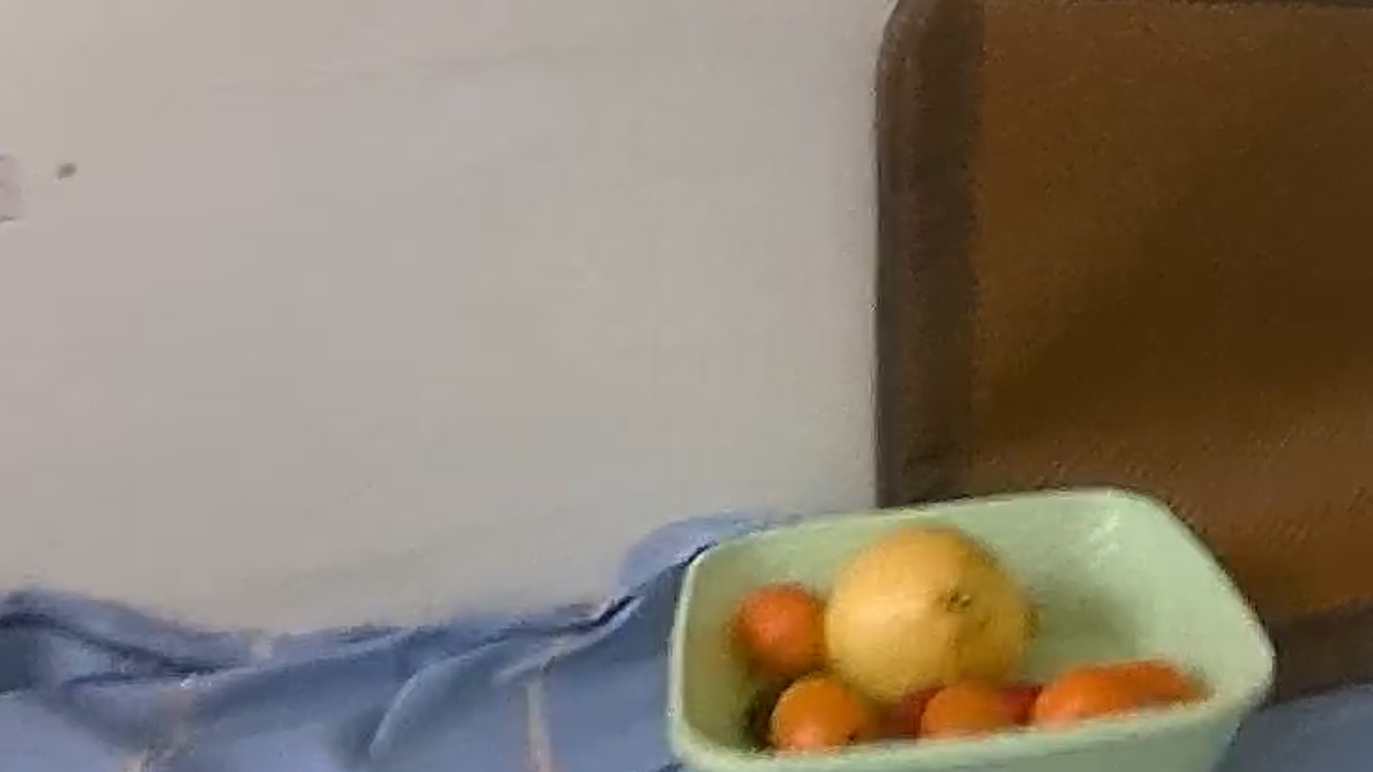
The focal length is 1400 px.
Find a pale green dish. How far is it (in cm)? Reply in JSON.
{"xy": [1114, 574], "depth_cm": 50.0}
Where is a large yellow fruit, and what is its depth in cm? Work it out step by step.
Location: (927, 608)
Edge pixels: (826, 625), (1023, 590)
Apparent size = √((1023 - 826)² + (625 - 590)²) = 200 px
Real size ≈ 6.5 cm
Depth = focal length × real size / apparent size = 1400 × 6.5 / 200 = 45.5 cm
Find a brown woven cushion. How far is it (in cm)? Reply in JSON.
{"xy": [1228, 219], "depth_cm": 55.0}
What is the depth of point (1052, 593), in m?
0.511
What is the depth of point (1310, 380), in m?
0.593
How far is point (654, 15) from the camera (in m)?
0.484
